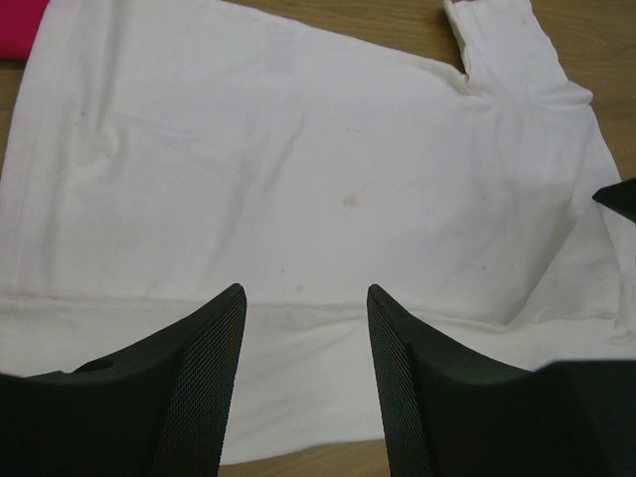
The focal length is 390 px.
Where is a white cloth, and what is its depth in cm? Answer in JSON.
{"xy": [204, 144], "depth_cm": 31.0}
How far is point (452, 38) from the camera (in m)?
0.437
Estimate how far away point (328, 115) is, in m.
0.357
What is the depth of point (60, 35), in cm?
26.3
